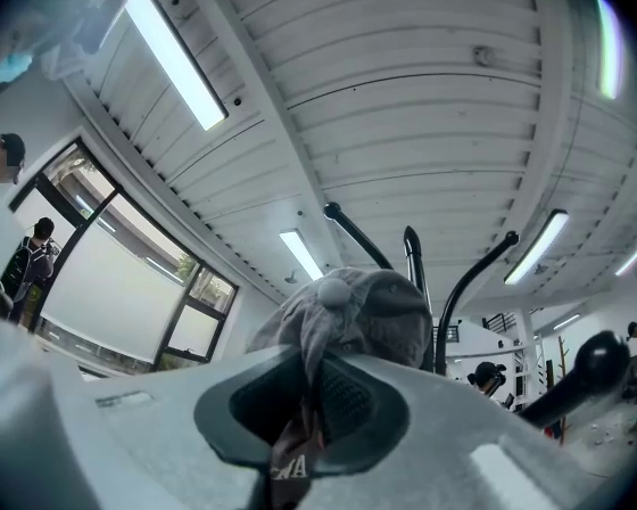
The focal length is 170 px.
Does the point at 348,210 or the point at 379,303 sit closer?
the point at 379,303

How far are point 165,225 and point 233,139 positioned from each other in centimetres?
163.4

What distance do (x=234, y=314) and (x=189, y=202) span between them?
1.968 m

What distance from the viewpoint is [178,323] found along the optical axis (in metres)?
1.950

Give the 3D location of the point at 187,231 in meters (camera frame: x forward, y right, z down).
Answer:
(1.997, -1.816, -0.341)

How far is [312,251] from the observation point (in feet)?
7.398

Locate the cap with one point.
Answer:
(358, 313)

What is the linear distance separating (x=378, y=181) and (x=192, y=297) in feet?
9.472

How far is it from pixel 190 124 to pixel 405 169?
1.829m

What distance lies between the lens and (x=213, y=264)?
2.520m

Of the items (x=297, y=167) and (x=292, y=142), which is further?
(x=297, y=167)

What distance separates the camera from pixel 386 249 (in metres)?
1.981

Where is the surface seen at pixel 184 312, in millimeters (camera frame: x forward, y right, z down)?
(2078, -2012, 856)

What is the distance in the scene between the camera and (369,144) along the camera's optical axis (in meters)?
1.091

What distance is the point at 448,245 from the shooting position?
5.519 feet

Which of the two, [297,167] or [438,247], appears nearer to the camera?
[297,167]

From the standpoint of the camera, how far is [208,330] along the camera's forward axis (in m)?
2.405

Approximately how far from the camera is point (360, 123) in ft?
3.244
